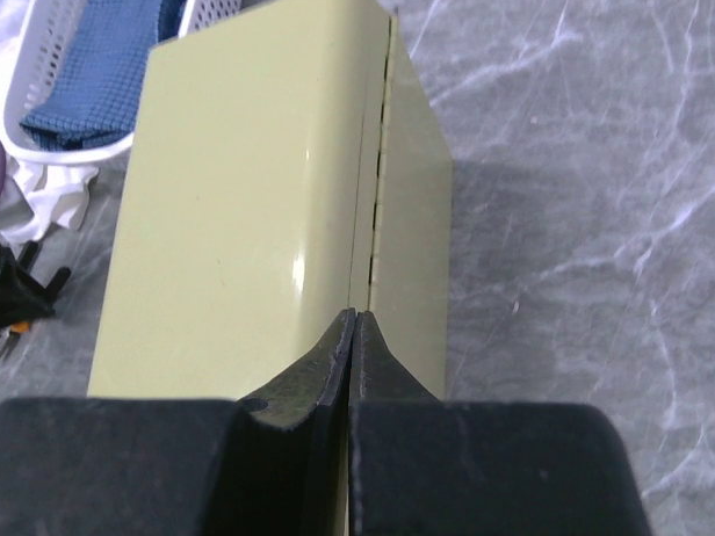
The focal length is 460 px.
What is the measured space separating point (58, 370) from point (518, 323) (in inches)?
18.88

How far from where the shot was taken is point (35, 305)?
0.488m

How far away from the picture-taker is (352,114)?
194mm

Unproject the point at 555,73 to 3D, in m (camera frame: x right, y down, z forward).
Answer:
(0.162, -0.159, 0.364)

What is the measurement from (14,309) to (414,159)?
45.1cm

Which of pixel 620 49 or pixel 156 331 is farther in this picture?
pixel 620 49

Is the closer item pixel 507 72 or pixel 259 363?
pixel 259 363

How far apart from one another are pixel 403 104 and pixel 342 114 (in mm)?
52

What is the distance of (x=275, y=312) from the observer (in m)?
0.184

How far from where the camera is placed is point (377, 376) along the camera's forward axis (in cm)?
9.0

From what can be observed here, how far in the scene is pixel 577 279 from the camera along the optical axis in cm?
32.7

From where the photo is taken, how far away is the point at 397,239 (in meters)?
0.225

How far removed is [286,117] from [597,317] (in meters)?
0.254

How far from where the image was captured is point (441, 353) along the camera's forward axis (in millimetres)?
333

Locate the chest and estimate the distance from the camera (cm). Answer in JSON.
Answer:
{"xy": [247, 209], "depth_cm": 20.3}

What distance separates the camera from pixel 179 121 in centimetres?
24.1

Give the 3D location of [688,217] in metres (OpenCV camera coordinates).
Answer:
(0.232, -0.035, 0.308)

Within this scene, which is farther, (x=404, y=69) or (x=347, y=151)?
(x=404, y=69)
